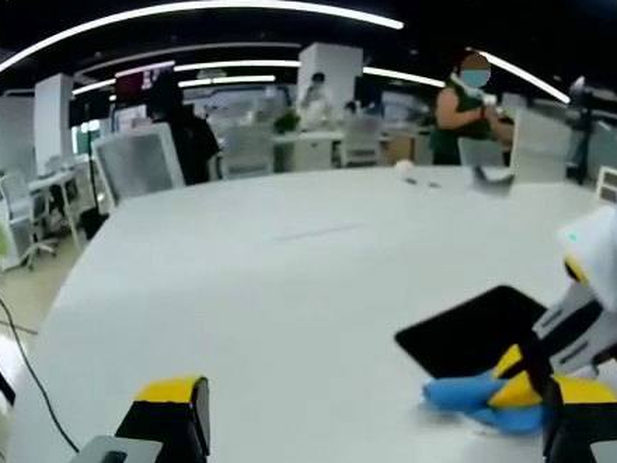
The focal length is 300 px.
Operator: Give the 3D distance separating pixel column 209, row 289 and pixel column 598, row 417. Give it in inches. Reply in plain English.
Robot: Pixel column 209, row 289 and pixel column 598, row 417 are 17.3 inches apart.
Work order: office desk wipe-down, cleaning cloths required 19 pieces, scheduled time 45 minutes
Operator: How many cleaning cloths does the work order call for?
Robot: The work order calls for 19 pieces.
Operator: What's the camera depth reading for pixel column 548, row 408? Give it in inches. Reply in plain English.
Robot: Pixel column 548, row 408 lies at roughly 2.6 inches from the camera.
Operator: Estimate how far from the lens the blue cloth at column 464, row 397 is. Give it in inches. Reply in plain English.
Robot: From the viewpoint of this photo, the blue cloth at column 464, row 397 is 7.5 inches away.
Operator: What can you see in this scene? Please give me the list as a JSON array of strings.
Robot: ["white table", "black rectangular pad", "blue cloth", "yellow and black grippers", "office chairs", "people", "ceiling lights", "plant", "black cable"]
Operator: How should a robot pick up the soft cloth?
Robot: Pinch a fold gently and lift.
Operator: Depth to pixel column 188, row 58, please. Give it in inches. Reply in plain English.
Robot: Looking through the camera, pixel column 188, row 58 is about 187.1 inches away.
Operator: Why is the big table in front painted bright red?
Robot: It isn't red; it's white.
